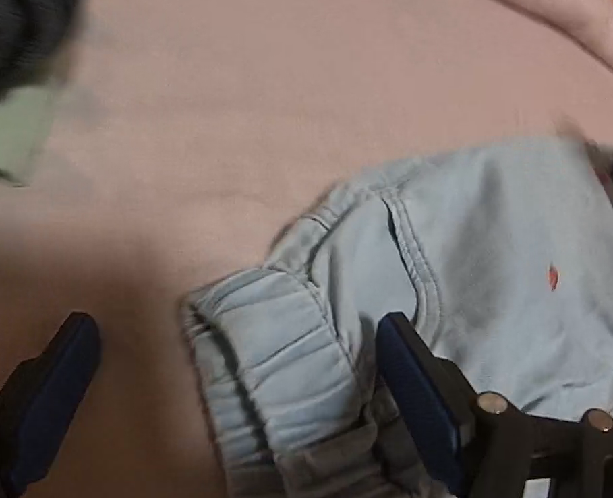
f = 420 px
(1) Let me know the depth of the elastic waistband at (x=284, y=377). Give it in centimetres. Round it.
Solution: 11 cm.
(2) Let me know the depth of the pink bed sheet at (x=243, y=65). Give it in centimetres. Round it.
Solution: 16 cm.
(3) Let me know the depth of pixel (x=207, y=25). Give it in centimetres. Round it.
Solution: 16 cm.
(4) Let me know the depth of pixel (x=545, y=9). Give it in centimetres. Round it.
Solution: 34 cm.
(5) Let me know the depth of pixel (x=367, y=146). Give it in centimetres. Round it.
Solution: 17 cm.
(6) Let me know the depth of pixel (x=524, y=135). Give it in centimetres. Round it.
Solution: 23 cm.
